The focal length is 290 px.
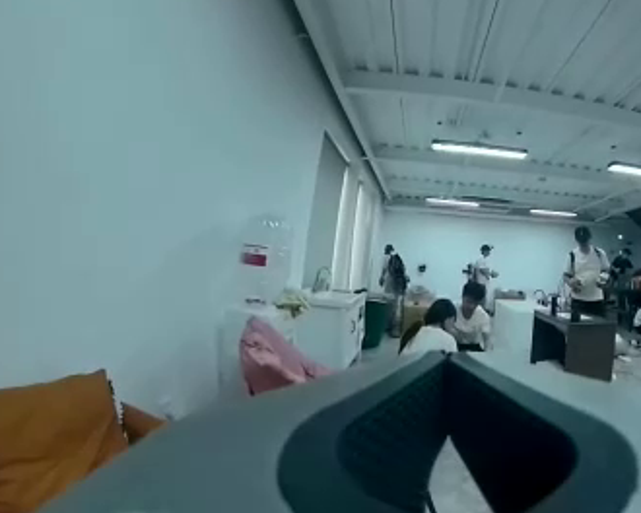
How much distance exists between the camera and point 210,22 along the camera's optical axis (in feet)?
3.931

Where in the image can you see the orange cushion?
[22,440]

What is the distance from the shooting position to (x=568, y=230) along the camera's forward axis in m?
3.849

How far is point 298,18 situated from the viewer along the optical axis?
1857 mm

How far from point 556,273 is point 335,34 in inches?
191.62

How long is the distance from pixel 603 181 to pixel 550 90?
2.528 metres

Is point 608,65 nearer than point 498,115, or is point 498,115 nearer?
point 608,65

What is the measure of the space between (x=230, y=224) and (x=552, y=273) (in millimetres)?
4908

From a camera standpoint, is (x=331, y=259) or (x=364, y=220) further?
(x=364, y=220)

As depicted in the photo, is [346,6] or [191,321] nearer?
[191,321]

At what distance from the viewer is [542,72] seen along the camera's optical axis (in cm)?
163.8

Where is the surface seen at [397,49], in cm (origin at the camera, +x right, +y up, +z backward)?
(50.8, 168.7, -199.9)

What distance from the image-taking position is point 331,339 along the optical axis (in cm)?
244.2

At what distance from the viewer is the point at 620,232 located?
3475 millimetres

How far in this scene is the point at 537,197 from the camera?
3.917 m

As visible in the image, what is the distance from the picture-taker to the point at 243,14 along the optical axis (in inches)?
53.76

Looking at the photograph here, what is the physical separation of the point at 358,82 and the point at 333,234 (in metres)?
1.966

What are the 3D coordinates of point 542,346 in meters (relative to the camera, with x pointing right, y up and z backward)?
(2.074, -1.001, -2.308)
